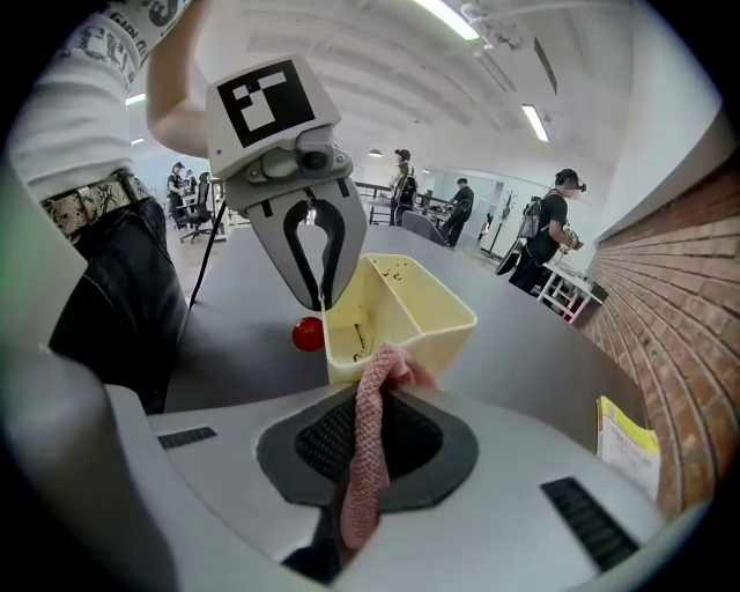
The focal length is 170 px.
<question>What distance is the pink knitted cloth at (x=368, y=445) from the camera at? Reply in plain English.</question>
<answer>Approximately 2.9 inches.</answer>
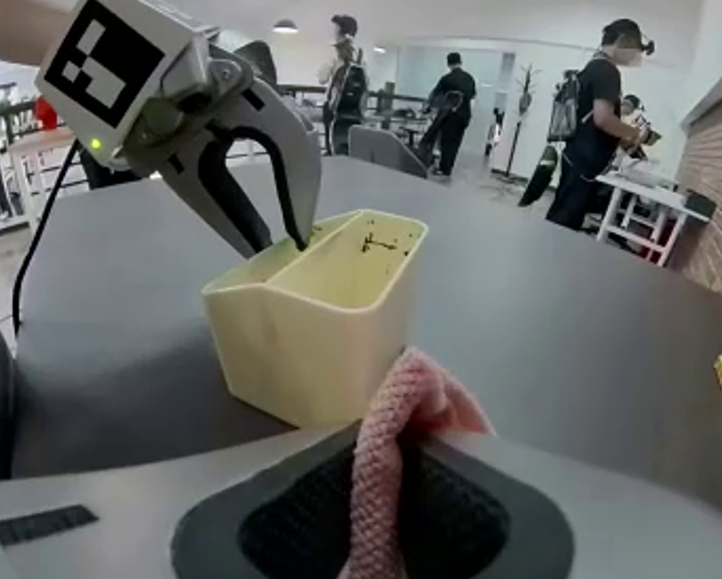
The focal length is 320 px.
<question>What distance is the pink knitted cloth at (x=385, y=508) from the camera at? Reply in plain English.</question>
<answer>Approximately 3.2 inches.</answer>
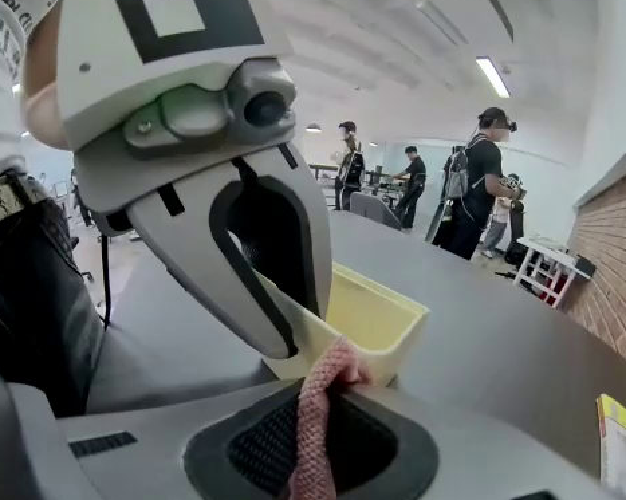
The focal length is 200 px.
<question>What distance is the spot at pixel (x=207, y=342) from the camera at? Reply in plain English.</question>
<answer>Approximately 7.9 inches.</answer>
